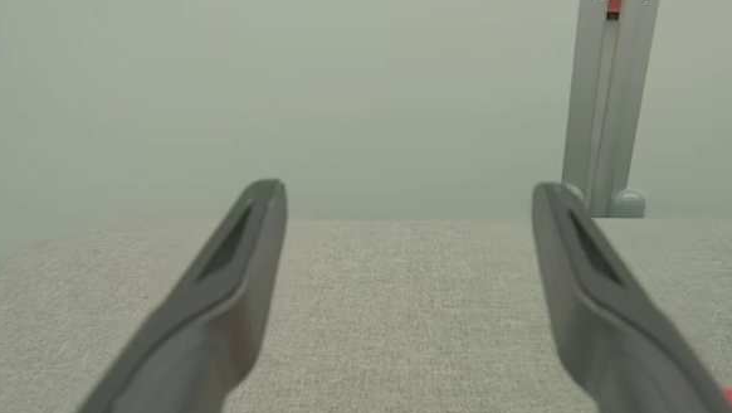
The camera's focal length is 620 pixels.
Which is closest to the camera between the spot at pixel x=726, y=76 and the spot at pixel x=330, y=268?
spot at pixel x=330, y=268
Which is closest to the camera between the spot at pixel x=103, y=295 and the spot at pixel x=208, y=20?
spot at pixel x=103, y=295
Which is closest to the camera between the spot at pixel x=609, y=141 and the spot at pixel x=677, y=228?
spot at pixel x=677, y=228
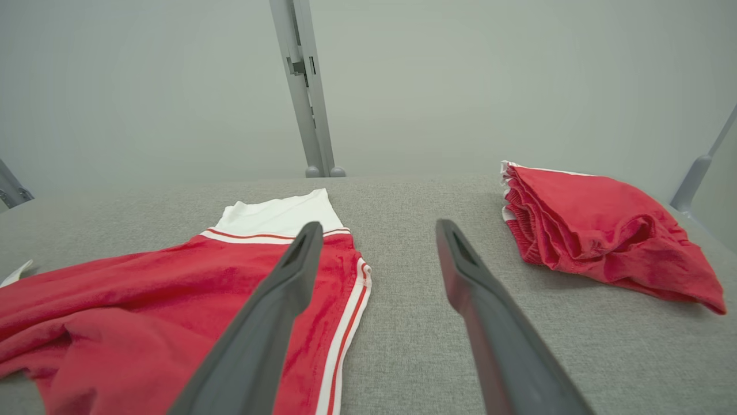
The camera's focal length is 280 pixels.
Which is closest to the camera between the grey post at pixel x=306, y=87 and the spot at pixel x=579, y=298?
spot at pixel x=579, y=298
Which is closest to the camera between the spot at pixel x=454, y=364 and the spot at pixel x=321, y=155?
spot at pixel x=454, y=364
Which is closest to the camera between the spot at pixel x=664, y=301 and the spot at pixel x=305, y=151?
spot at pixel x=664, y=301
